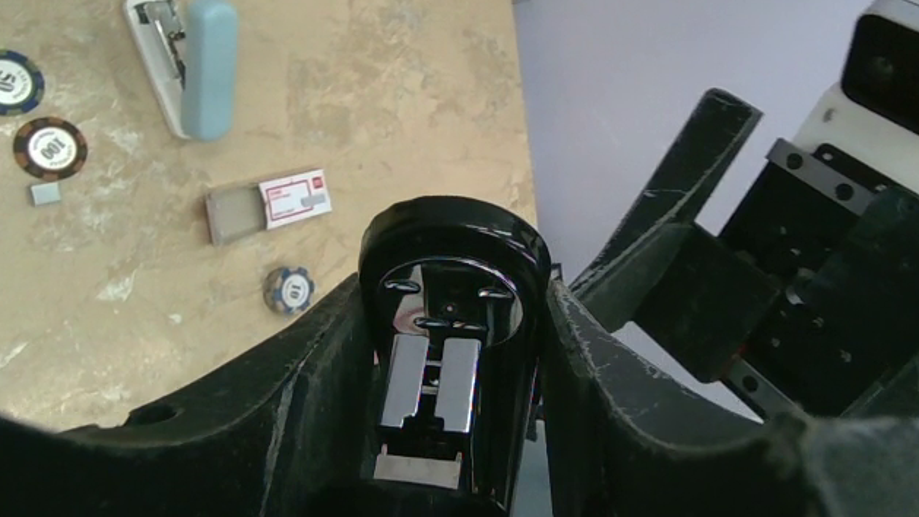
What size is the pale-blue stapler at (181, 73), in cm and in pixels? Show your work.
Real size ≈ 10.0 cm
Opposite edges: (181, 6), (181, 138)
Apparent size = 138 - 6 = 132 px
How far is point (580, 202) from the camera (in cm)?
88.4
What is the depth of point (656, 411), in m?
0.072
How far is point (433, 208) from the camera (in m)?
0.109
